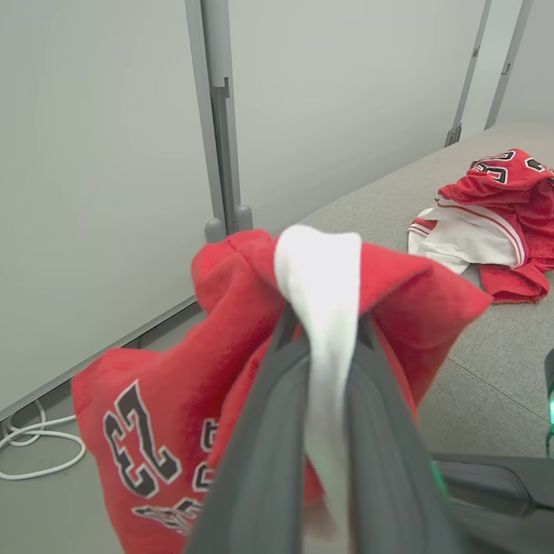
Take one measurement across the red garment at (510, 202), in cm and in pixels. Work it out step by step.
True size ~ 15.2 cm
Endpoints: (489, 157), (544, 272)
Apparent size = sqrt((544 - 489)**2 + (272 - 157)**2) = 127 px
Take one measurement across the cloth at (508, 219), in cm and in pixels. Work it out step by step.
True size ~ 13.2 cm
Endpoints: (481, 267), (541, 164)
Apparent size = sqrt((541 - 481)**2 + (267 - 164)**2) = 119 px
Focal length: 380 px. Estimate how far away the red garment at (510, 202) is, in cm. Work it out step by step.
Distance from the camera = focal length * true size / apparent size = 380 * 15.2 / 127 = 45.5 cm
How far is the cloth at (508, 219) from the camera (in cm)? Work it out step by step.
Distance from the camera = focal length * true size / apparent size = 380 * 13.2 / 119 = 42.2 cm
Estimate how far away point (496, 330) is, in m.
0.41
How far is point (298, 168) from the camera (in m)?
0.91
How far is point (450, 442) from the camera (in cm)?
40.1
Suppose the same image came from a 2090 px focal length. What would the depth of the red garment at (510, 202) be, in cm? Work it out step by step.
Distance from the camera = focal length * true size / apparent size = 2090 * 15.2 / 127 = 250.1 cm
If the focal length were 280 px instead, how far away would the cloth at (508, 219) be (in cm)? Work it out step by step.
Distance from the camera = focal length * true size / apparent size = 280 * 13.2 / 119 = 31.1 cm
